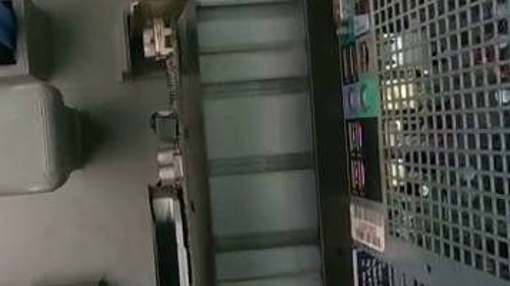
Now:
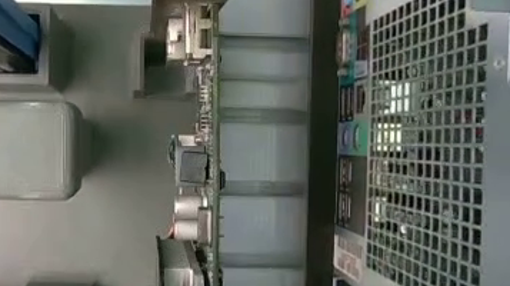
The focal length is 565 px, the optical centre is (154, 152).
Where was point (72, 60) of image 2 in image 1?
[53, 48]
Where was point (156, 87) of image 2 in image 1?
[144, 68]
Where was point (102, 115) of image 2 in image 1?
[90, 103]
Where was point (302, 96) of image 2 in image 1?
[300, 62]
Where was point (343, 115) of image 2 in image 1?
[347, 76]
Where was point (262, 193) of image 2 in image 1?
[267, 169]
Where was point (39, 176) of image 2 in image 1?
[19, 167]
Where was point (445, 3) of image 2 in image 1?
out of view
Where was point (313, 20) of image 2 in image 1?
out of view
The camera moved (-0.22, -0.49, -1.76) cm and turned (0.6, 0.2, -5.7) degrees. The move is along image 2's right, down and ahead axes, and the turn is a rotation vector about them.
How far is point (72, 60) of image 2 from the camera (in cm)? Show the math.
In image 1: (53, 48)
Lens distortion: small
With the camera's turn undone = (53, 48) rotated by (-0.6, -0.2, 5.7) degrees = (62, 44)
Disparity in y = 44 − 60 = -16 px
Pixels from centre = 44 − 152 = -108 px
Depth = (focal length × move down − pixels from centre × move ahead) / disparity = (565 × (-0.49) − (-108) × (-1.76)) / (-16) = (-276.85 − 190.08) / (-16) = -466.93 / (-16) = 29.2 cm
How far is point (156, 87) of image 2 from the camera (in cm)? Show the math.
In image 1: (144, 68)
Lens distortion: small
With the camera's turn undone = (144, 68) rotated by (-0.6, -0.2, 5.7) degrees = (150, 73)
Disparity in y = 73 − 87 = -14 px
Pixels from centre = 73 − 152 = -79 px
Depth = (focal length × move down − pixels from centre × move ahead) / disparity = (565 × (-0.49) − (-79) × (-1.76)) / (-14) = (-276.85 − 139.04) / (-14) = -415.89 / (-14) = 29.7 cm
